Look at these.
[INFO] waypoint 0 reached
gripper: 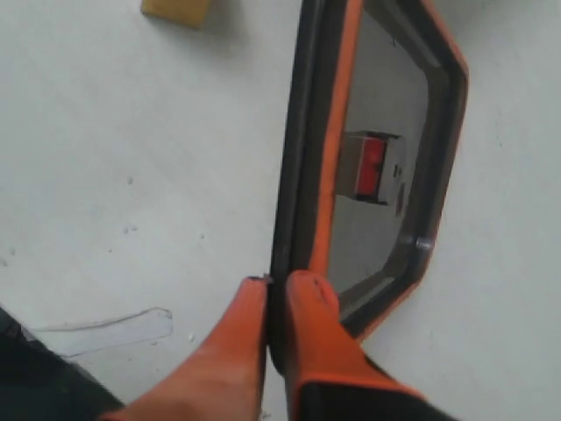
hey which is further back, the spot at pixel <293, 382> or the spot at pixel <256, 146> the spot at pixel <256, 146>
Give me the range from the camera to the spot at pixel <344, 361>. 7.6cm
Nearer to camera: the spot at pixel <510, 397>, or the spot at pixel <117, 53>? the spot at pixel <117, 53>
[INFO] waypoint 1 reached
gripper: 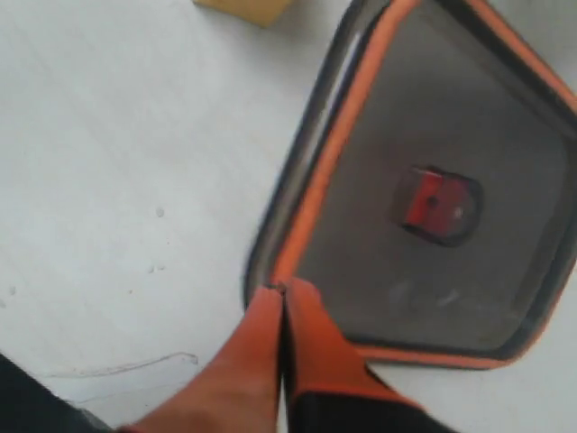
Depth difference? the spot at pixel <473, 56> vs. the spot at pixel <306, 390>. 15.1cm
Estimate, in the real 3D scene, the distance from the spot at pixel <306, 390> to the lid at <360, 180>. 15.6cm
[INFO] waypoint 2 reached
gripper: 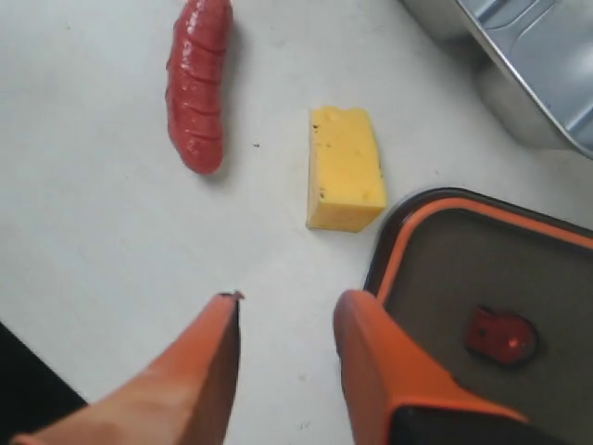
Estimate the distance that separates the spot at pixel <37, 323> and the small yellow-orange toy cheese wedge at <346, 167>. 18.7cm
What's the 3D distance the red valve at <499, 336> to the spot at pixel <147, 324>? 20.5cm
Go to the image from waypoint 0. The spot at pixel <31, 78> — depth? 22.0cm
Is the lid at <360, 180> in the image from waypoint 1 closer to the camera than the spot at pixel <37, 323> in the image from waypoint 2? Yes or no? yes
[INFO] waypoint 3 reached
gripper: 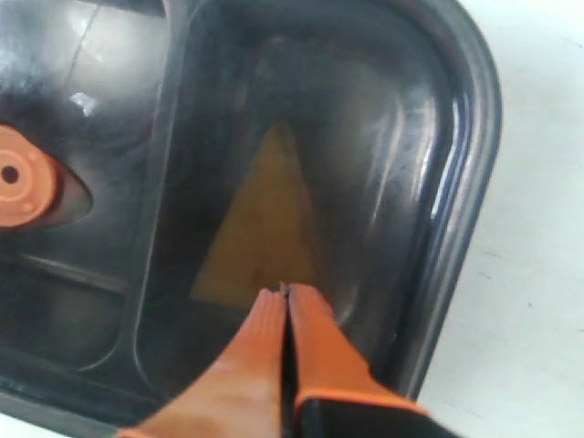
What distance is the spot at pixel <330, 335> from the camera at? 9.0cm
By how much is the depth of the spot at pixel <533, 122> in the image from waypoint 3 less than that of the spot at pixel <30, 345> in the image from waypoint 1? 4.0cm
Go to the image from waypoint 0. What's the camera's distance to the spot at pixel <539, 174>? 36.0cm
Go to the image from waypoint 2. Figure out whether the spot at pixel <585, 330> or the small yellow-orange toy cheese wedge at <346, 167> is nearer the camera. the small yellow-orange toy cheese wedge at <346, 167>
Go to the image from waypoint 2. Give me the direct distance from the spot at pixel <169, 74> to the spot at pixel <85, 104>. 5.3cm
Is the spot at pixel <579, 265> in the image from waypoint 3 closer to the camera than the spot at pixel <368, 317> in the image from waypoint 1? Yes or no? yes
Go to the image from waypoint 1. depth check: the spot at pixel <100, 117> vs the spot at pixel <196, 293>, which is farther the spot at pixel <196, 293>
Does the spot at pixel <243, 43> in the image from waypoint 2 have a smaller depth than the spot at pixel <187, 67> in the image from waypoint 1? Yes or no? no
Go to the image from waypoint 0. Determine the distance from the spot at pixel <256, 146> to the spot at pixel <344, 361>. 20.1cm
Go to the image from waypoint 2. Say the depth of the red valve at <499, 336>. 27.4cm
